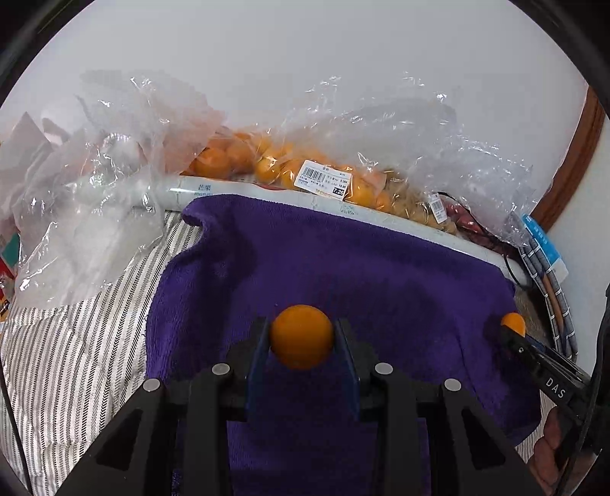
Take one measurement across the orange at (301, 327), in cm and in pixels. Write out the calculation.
True size ≈ 3.3 cm
Edge pixels: (301, 304), (301, 369)
Size in pixels = 369 - 304 = 65 px
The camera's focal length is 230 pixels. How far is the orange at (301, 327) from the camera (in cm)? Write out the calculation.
Distance = focal length * true size / size in pixels = 230 * 3.3 / 65 = 11.7 cm
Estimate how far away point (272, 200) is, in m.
0.187
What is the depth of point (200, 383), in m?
0.068
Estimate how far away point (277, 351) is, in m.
0.110
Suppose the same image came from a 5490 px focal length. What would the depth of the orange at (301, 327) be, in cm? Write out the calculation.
Distance = focal length * true size / size in pixels = 5490 * 3.3 / 65 = 278.7 cm
